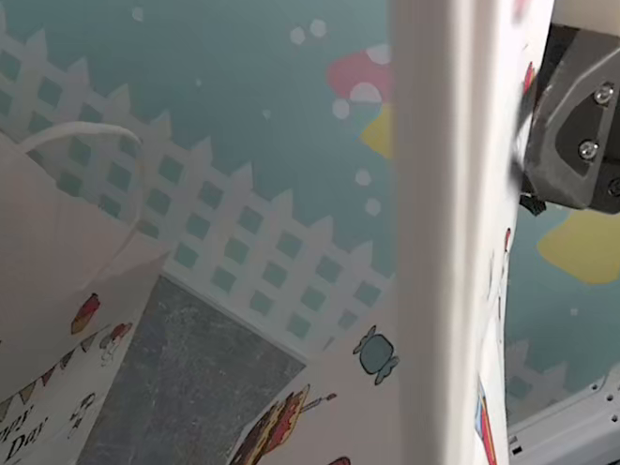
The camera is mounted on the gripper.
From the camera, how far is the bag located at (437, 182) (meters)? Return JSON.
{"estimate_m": 0.062}
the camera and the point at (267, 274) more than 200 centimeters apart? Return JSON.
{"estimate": false}
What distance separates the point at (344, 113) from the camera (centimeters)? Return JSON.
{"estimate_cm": 77.0}
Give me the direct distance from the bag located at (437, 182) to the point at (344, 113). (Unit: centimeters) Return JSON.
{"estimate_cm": 72.1}
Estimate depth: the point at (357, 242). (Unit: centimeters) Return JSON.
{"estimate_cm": 82.1}
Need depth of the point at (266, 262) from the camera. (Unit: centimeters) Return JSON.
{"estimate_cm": 86.9}
